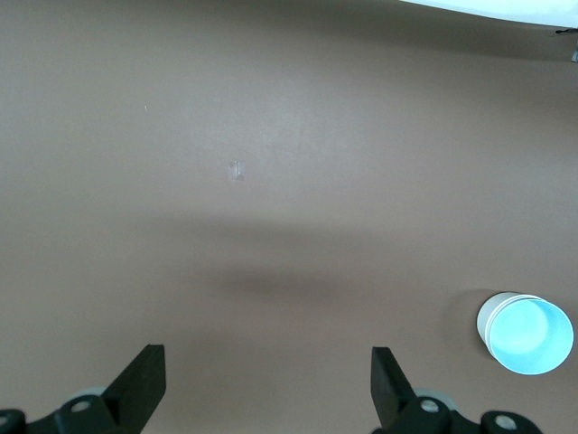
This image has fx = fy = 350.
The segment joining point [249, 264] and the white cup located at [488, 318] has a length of 15.4 in.
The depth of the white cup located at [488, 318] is 22.0 in.
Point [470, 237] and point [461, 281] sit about 3.0 in from each other.
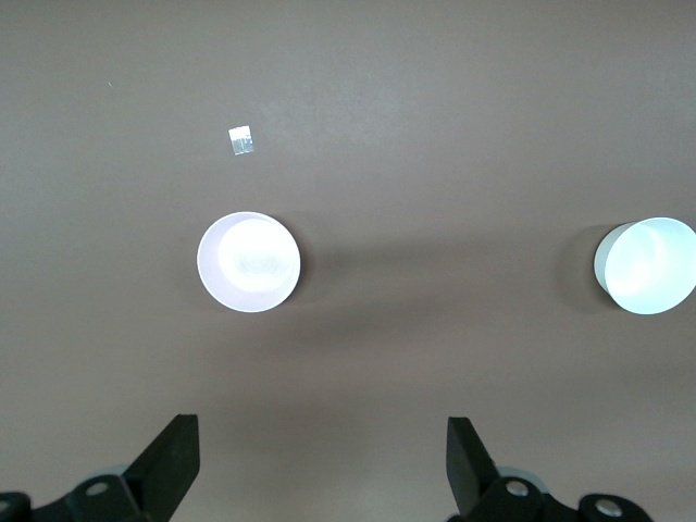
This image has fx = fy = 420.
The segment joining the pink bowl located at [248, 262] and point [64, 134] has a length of 10.2 in.
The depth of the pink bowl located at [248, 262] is 20.7 in.
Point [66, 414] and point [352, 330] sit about 16.2 in from each other.
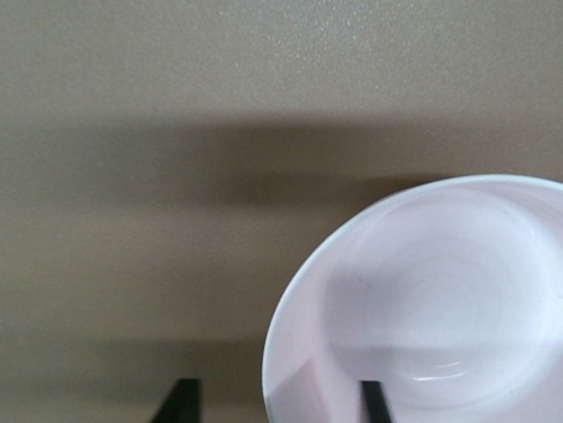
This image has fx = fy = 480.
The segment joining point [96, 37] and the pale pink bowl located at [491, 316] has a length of 6.2 in.
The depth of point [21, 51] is 6.1 in.
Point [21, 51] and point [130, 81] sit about 1.4 in from each other.
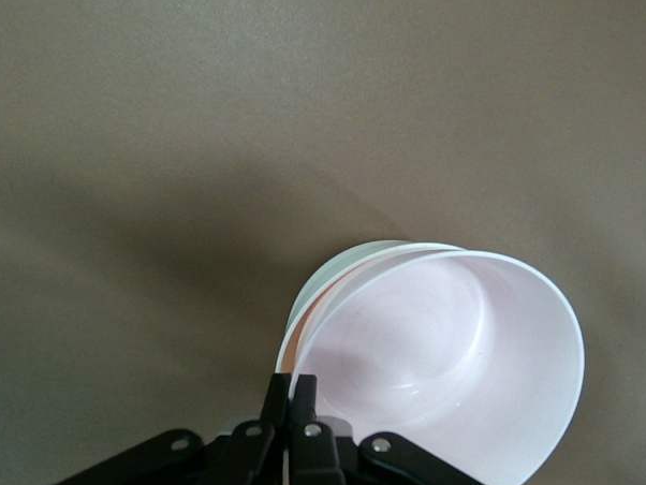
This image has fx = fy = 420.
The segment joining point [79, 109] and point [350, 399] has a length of 6.8 in.
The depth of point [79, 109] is 6.5 in.
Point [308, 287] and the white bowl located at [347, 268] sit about 1.3 in from each other.
